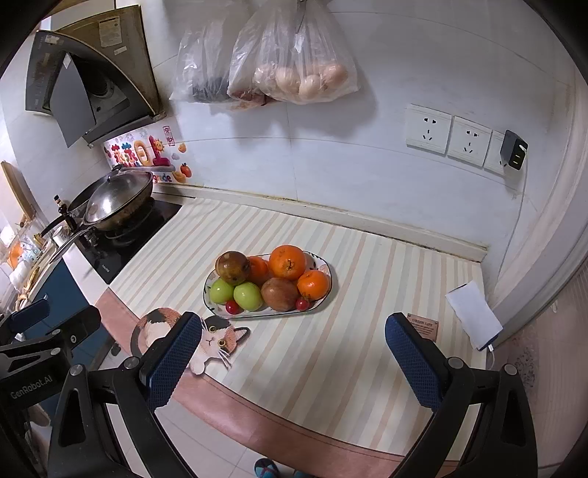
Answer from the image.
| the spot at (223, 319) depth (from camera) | 44.6 cm |
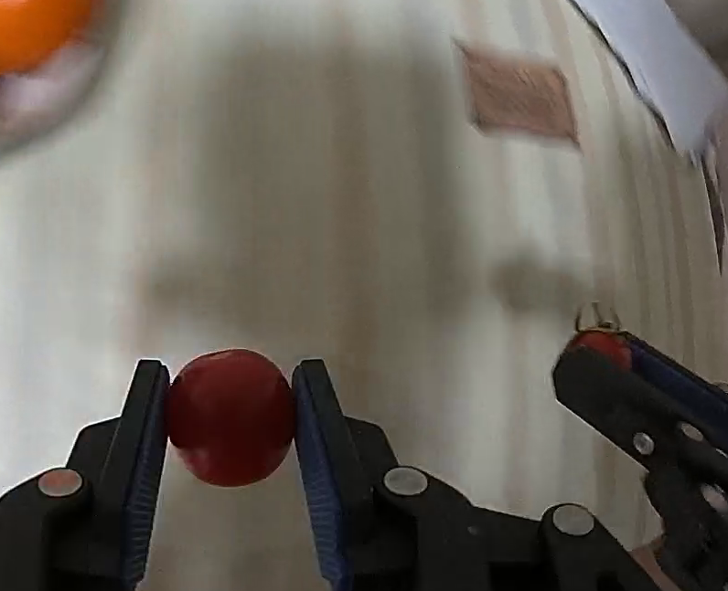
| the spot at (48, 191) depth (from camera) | 18.5 cm |
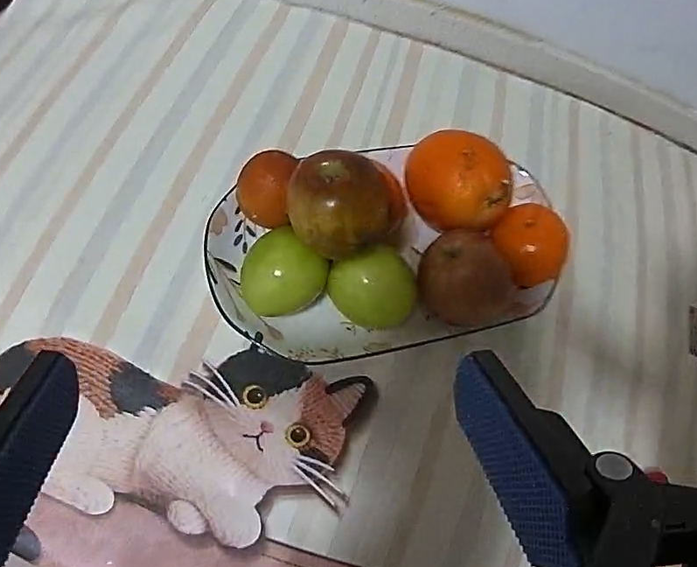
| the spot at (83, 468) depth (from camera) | 30.9 cm |
